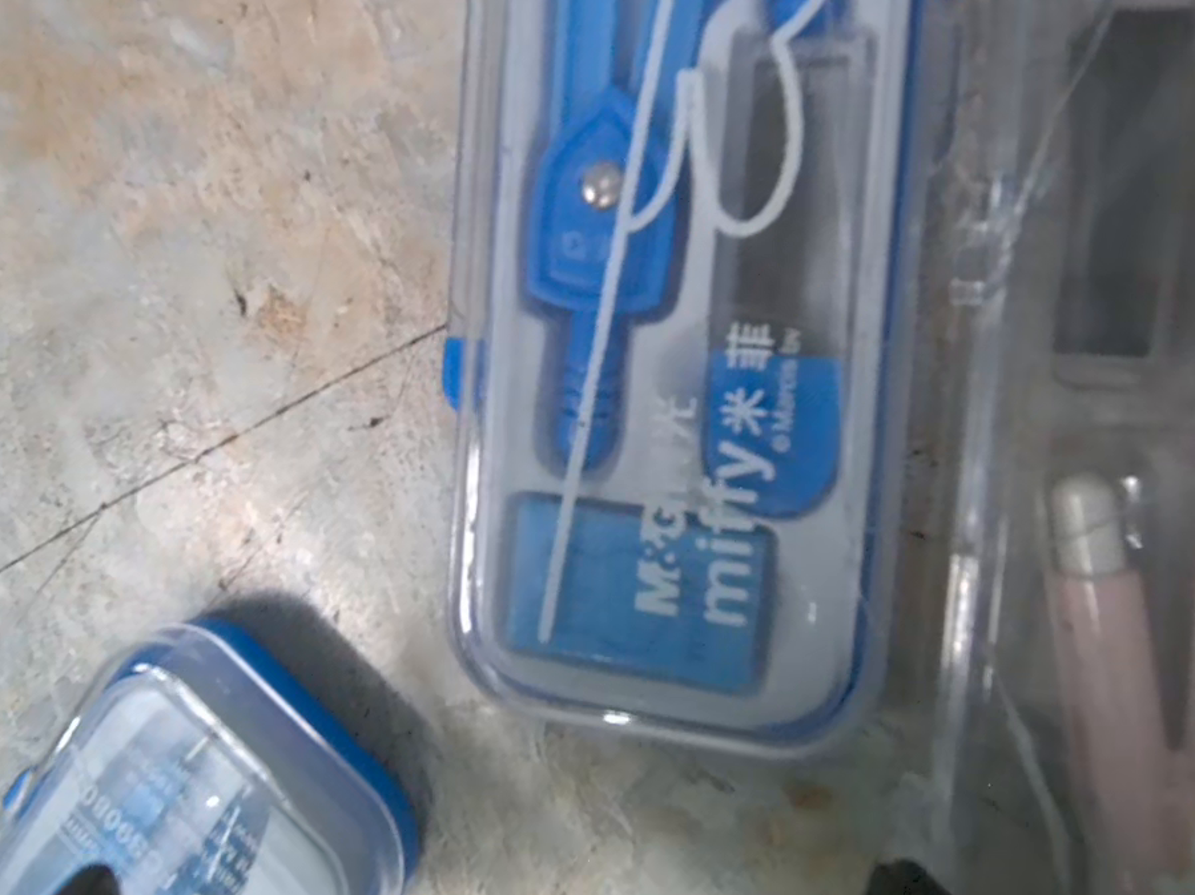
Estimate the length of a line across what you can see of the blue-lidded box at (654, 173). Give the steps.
Physical size ≈ 5.7 cm
Edge pixels: (461, 161), (919, 190)
Apparent size = sqrt((919 - 461)^2 + (190 - 161)^2) = 459 px
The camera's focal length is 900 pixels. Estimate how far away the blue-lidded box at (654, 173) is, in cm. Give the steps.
Depth = focal length * physical size / apparent size = 900 * 5.7 / 459 = 11.2 cm
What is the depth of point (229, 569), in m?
0.14
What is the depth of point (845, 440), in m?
0.10
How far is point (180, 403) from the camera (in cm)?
13.7
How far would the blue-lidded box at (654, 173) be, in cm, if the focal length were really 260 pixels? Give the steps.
Depth = focal length * physical size / apparent size = 260 * 5.7 / 459 = 3.2 cm
